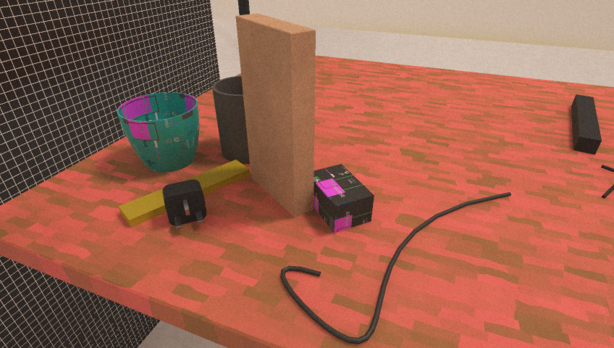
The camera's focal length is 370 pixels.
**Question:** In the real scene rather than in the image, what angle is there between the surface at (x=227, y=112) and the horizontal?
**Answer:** 90 deg

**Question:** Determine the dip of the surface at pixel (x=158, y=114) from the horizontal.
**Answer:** 82 deg

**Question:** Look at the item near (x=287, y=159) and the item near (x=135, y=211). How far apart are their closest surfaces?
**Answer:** 5 mm

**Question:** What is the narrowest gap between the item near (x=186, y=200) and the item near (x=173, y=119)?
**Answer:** 82 mm

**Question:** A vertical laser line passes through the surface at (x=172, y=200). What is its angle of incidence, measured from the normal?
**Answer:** 90 deg

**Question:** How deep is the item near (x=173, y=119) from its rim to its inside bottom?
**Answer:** 79 mm

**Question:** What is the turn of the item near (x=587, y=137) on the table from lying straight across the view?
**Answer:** 60 deg

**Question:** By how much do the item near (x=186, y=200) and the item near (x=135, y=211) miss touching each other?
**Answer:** 8 mm

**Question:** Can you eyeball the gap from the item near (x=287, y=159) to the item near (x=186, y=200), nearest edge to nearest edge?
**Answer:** 74 mm

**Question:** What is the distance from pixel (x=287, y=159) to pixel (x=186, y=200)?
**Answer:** 114 mm

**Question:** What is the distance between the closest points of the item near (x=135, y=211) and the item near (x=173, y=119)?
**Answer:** 37 mm

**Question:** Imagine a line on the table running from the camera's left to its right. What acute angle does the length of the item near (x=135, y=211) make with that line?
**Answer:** 42 deg

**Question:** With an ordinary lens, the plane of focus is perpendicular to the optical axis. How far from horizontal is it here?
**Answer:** 58 deg

